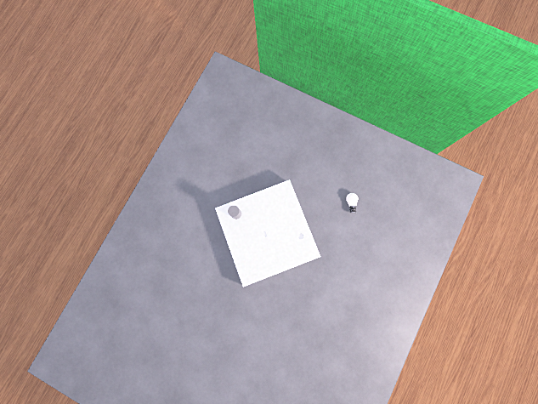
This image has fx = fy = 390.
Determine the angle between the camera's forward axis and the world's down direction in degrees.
8
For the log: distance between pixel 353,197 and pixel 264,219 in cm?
18.4
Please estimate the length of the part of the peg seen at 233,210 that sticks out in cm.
4.8
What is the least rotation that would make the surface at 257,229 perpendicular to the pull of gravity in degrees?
0
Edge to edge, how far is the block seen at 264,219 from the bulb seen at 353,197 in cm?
9.1
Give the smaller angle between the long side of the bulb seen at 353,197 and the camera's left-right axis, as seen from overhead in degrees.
88
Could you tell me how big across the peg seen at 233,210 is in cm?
2.2
